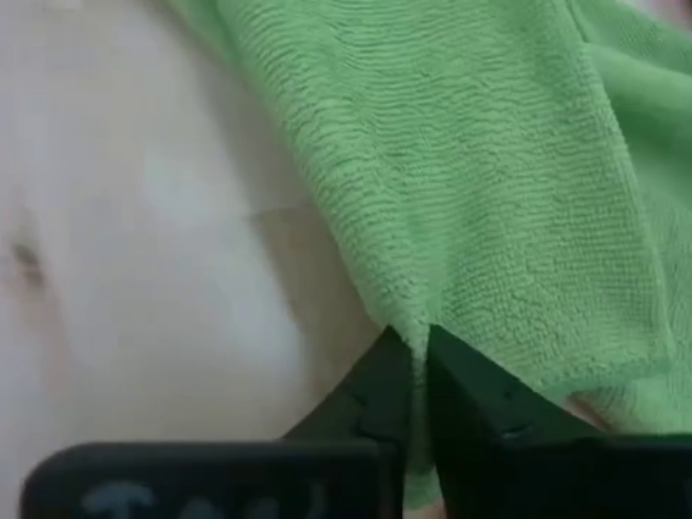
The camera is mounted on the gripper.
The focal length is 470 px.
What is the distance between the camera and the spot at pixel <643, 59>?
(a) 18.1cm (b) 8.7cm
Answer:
a
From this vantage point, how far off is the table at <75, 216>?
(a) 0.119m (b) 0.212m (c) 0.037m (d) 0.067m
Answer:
a
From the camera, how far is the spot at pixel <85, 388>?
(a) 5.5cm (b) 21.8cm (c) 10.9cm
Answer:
c
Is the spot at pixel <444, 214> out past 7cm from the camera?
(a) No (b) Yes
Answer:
b
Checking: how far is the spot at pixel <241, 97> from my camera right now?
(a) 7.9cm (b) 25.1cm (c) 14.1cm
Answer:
c
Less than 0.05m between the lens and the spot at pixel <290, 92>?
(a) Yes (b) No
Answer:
b
